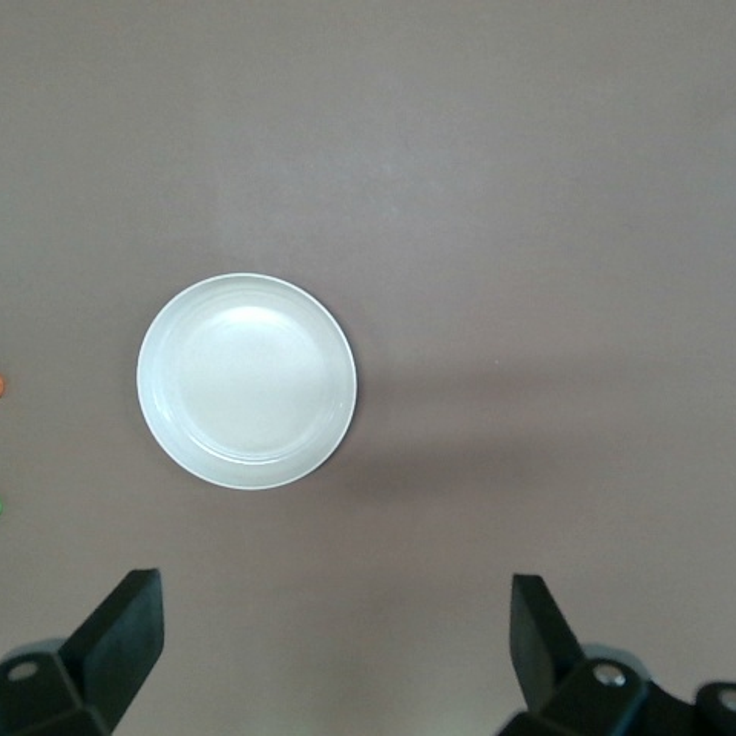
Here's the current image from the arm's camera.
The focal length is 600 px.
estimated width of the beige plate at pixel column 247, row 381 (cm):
20
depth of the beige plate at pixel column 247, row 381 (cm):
55
